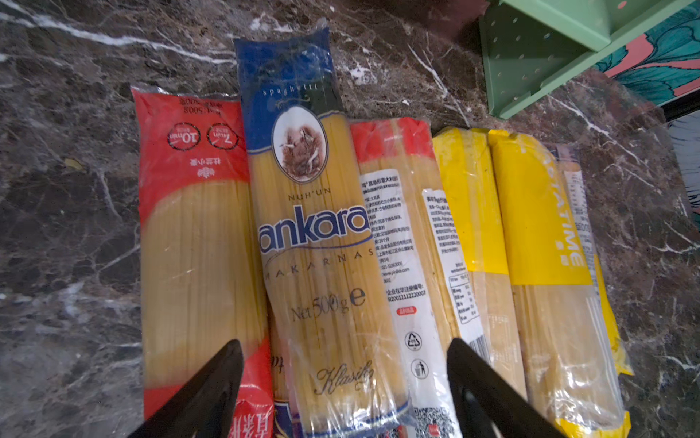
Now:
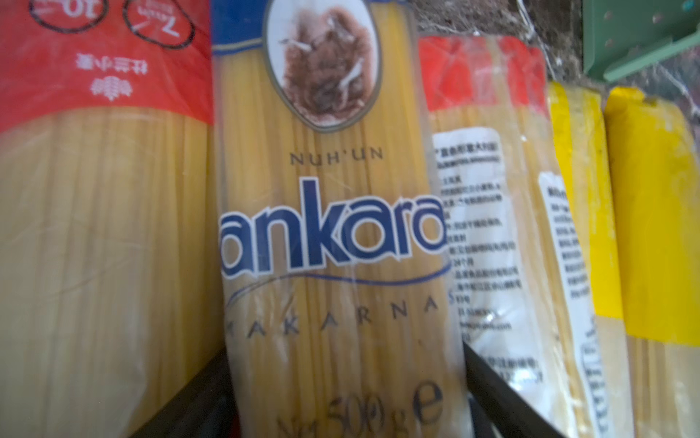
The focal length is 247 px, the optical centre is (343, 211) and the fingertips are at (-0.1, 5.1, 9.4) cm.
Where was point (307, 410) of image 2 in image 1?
[304, 303]
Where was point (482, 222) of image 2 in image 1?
[391, 218]
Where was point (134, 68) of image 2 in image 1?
[214, 161]
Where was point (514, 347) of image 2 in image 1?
[411, 279]
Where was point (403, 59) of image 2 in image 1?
[340, 142]
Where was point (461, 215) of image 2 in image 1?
[381, 215]
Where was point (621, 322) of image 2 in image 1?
[507, 275]
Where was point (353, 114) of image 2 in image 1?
[315, 174]
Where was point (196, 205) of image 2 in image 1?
[245, 224]
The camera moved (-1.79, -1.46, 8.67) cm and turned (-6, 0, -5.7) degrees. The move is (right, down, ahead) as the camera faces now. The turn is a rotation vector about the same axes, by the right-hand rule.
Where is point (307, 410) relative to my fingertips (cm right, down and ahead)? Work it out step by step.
In image 1: (304, 303)
Lens distortion: small
Without the rotation = (304, 303) rotated by (6, 0, 5.7) degrees = (298, 270)
Shift in y = 270 - 410 = -140 px
Pixels from centre = 270 - 211 = 59 px
Depth = (focal length * move down - pixels from centre * move ahead) / shift = (247 * (-1.46) - 59 * 8.67) / (-140) = (-360.62 - 511.53) / (-140) = -872.15 / (-140) = 6.2 cm
Right of the camera: about -0.9 cm
Down from the camera: about 4.7 cm
Offset = (right, down, depth) - fingertips = (-0.9, 4.7, 6.2) - (-0.1, 5.1, 9.4) = (-0.8, -0.4, -3.2) cm
Is that point where the fingertips would close? maybe
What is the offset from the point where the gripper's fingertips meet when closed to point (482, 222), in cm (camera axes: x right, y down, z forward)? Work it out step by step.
In image 1: (391, 218)
Lens distortion: small
Without the rotation = (391, 218) rotated by (6, 0, 5.7) degrees = (391, 197)
Shift in x = 391 - 482 = -91 px
Pixels from centre = 391 - 343 = 48 px
Depth = (focal length * move right - pixels from centre * move ahead) / shift = (247 * (-1.79) - 48 * 8.67) / (-91) = (-442.13 - 416.16) / (-91) = -858.29 / (-91) = 9.4 cm
Right of the camera = (x - centre x) * depth / focal length = (482 - 343) * 9.4 / 247 = 5.3 cm
Down from the camera = (y - centre y) * depth / focal length = (222 - 211) * 9.4 / 247 = 0.4 cm
Offset = (right, down, depth) - fingertips = (5.3, 0.4, 9.4) - (-0.1, 5.1, 9.4) = (5.4, -4.7, 0.0) cm
Is that point where the fingertips would close? no
